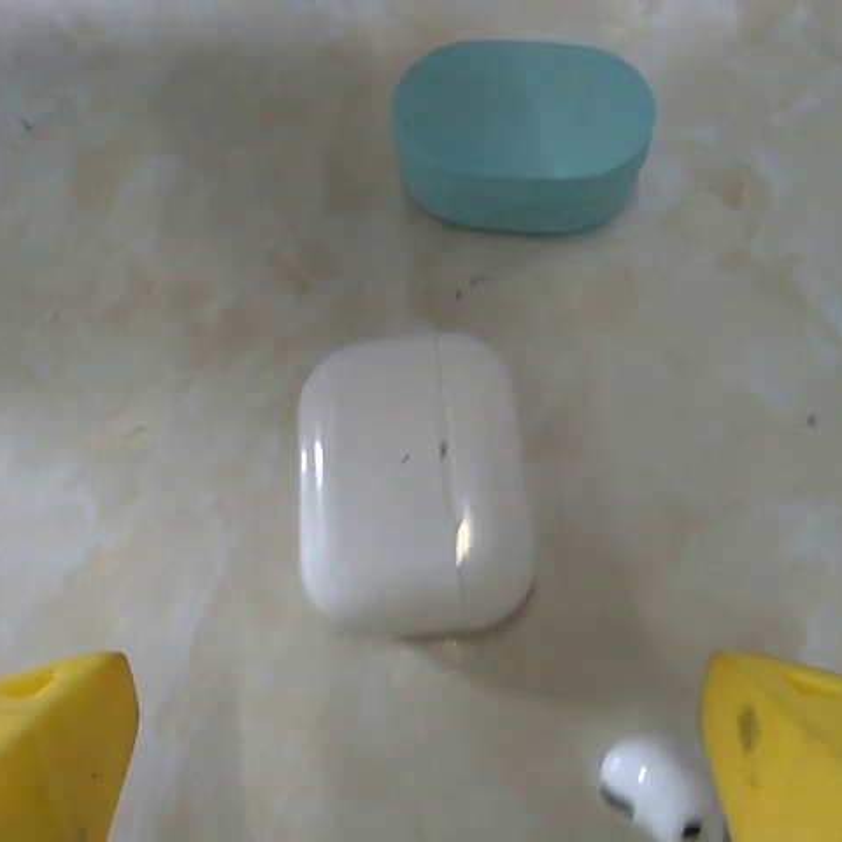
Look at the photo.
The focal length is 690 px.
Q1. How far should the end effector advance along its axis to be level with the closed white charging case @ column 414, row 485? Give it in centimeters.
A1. Around 4.0 centimetres to go.

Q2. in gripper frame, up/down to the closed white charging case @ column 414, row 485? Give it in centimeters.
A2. The closed white charging case @ column 414, row 485 is 0.8 centimetres up.

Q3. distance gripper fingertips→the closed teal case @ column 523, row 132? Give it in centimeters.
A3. 11.7 centimetres.

